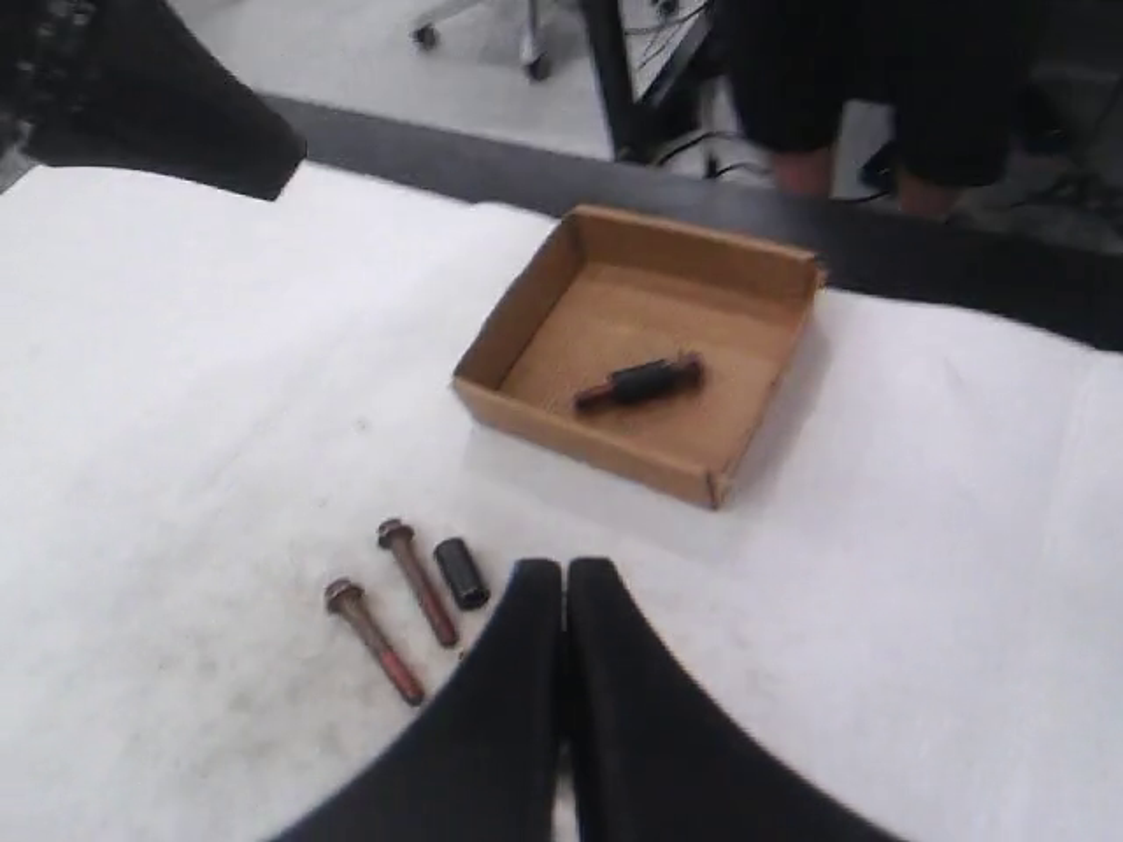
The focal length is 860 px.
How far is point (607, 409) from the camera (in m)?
0.481
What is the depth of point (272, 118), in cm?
27.4
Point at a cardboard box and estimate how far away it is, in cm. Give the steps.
Position in the image: (622, 290)
Edges: (512, 287), (774, 387)
Size in the image = √((774 − 512)² + (387 − 287)²) = 280 px
Actual size ≈ 16.1 cm
Distance = focal length × actual size / size in the image = 860 × 16.1 / 280 = 49.5 cm
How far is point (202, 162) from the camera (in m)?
0.255
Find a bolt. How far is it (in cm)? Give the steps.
Position in the image: (344, 600)
Edges: (332, 584), (423, 690)
Size in the image = √((423 − 332)² + (690 − 584)²) = 140 px
Actual size ≈ 7.1 cm
Distance = focal length × actual size / size in the image = 860 × 7.1 / 140 = 43.6 cm
